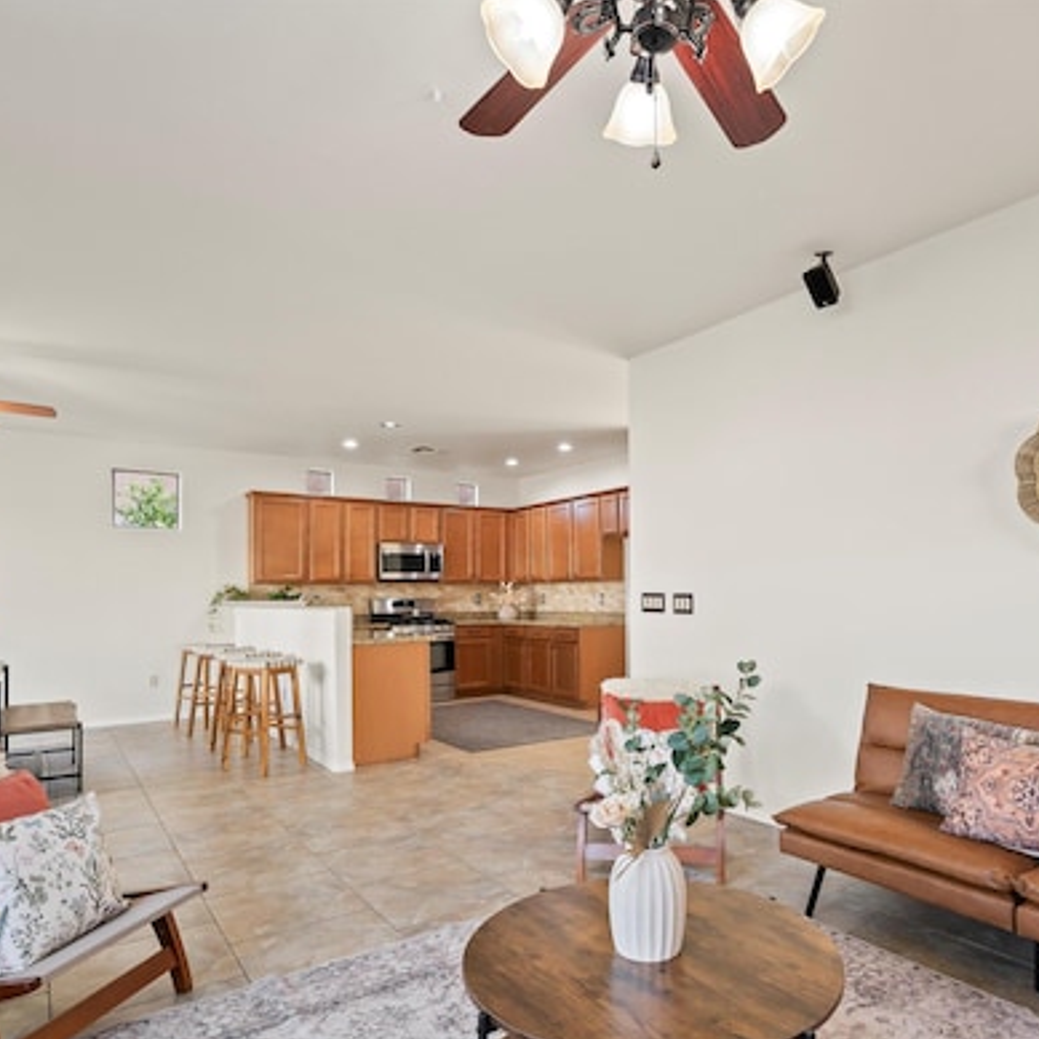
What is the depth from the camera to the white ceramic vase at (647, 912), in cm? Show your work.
Edge pixels: (647, 849), (647, 964)
Real size across the line of sight ≈ 26.8 cm
Size in the image = 964 - 849 = 115 px
Focal length ≈ 750 px
Depth = focal length × real size / size in the image = 750 × 26.8 / 115 = 174.8 cm
